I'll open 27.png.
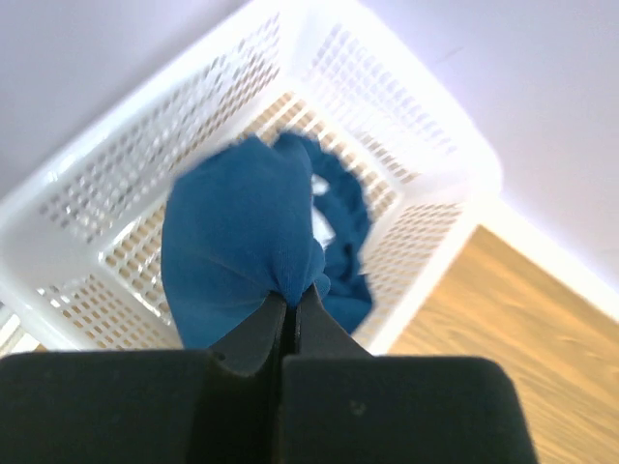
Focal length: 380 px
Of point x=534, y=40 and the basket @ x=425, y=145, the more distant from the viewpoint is the basket @ x=425, y=145.
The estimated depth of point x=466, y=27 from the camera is 11.6 inches.
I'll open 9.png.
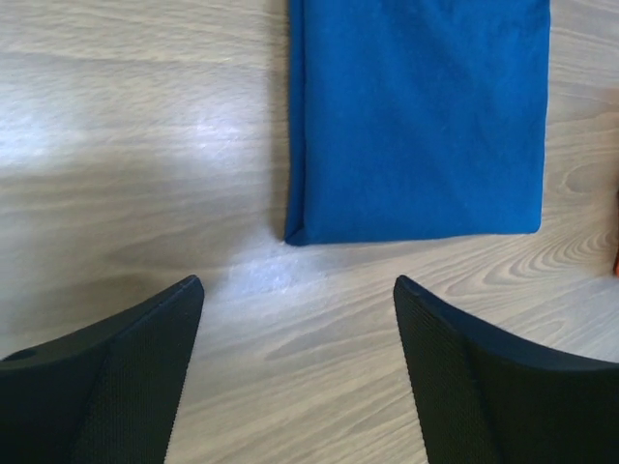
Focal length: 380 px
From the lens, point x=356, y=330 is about 9.3 inches away.
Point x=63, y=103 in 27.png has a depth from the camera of 10.8 inches.
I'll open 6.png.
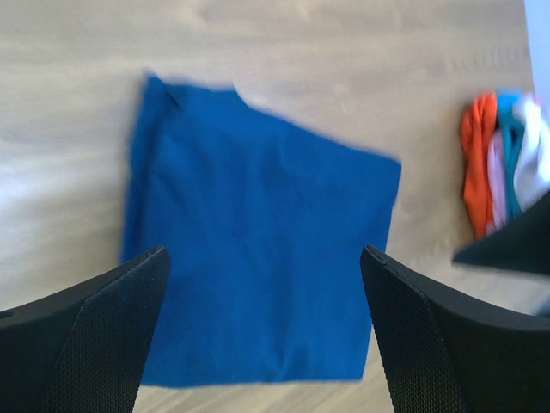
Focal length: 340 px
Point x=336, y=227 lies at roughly 11.9 inches from the camera.
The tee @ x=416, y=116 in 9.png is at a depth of 8.5 inches.
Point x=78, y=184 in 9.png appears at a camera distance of 5.8 inches.
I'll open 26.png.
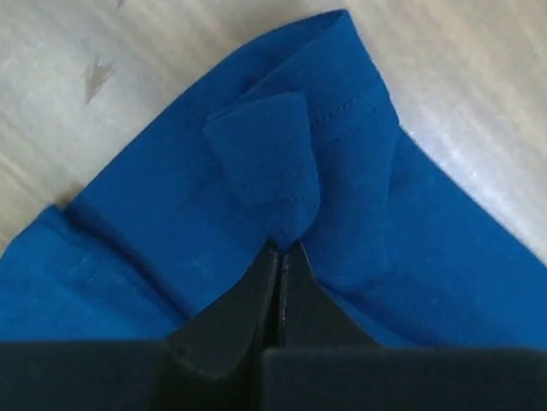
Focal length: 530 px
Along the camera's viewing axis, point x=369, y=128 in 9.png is 7.7 inches out.
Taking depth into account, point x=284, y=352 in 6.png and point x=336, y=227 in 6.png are 4.5 inches apart.
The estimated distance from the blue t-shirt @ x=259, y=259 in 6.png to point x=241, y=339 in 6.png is 2.4 inches.
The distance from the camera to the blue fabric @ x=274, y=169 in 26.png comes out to 6.3 inches.
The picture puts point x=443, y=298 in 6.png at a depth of 3.4 inches.
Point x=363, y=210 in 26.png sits 6.9 inches from the camera.
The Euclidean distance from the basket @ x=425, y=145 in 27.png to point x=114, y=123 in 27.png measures 10.6 inches.
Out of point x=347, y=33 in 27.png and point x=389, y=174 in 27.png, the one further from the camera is point x=389, y=174 in 27.png.
